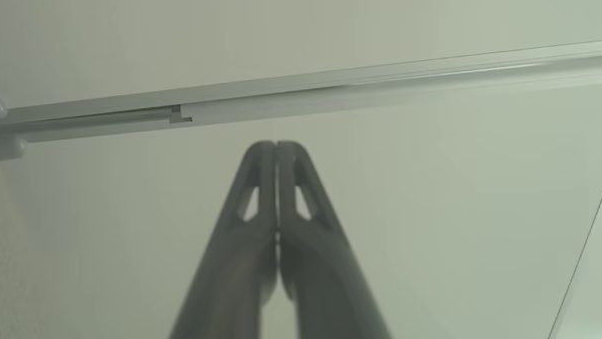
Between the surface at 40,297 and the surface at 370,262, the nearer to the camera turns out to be the surface at 40,297.
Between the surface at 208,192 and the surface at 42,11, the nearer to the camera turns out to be the surface at 42,11.
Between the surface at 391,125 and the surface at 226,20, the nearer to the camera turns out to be the surface at 226,20.
